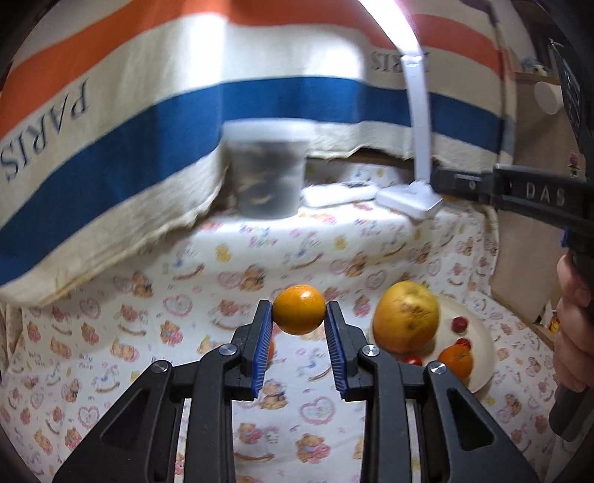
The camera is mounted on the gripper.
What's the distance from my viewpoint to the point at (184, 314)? 24cm
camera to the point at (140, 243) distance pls 17cm
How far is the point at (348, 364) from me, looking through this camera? 7cm
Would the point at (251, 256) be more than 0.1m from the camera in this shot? yes
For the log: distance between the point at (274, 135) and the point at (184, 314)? 22cm
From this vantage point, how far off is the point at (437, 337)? 26cm
